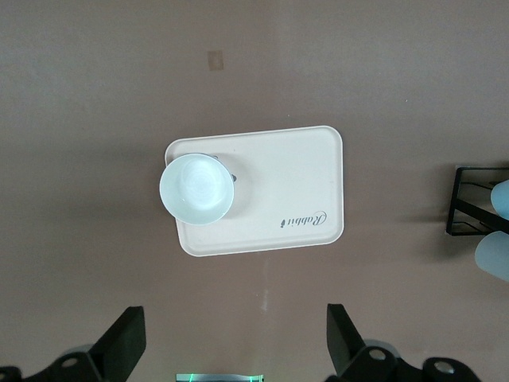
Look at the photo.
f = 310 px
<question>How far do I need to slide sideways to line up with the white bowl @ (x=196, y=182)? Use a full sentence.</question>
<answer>Lining my fingers up with the white bowl @ (x=196, y=182) takes a sideways move of 3.7 in to the left.</answer>
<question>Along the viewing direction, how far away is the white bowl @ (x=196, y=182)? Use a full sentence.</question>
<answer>The distance between the camera and the white bowl @ (x=196, y=182) comes out to 21.0 in.</answer>
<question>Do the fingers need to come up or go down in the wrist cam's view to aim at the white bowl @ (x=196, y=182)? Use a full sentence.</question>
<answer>For the fingers to point right at the white bowl @ (x=196, y=182), the wrist-cam view says move up.</answer>
